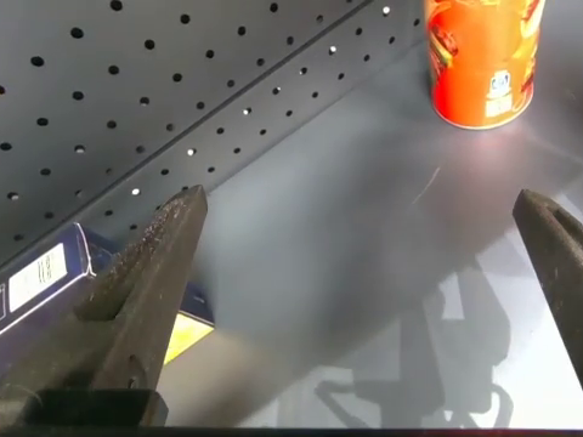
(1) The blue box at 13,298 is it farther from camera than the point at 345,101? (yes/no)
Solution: no
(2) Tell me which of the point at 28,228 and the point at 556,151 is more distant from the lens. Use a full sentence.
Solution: Of the point at 28,228 and the point at 556,151, the one with the larger depth is the point at 28,228.
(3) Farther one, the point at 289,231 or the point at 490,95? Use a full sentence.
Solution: In this photo, of the point at 289,231 and the point at 490,95, the more distant one is the point at 289,231.
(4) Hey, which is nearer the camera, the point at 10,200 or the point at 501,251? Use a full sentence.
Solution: Between the point at 10,200 and the point at 501,251, the lens is nearest to the point at 501,251.
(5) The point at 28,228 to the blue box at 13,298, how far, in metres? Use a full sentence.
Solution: From the point at 28,228 to the blue box at 13,298 it is 0.096 m.
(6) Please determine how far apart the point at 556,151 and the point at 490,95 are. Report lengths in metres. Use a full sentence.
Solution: The distance of the point at 556,151 from the point at 490,95 is about 0.053 m.
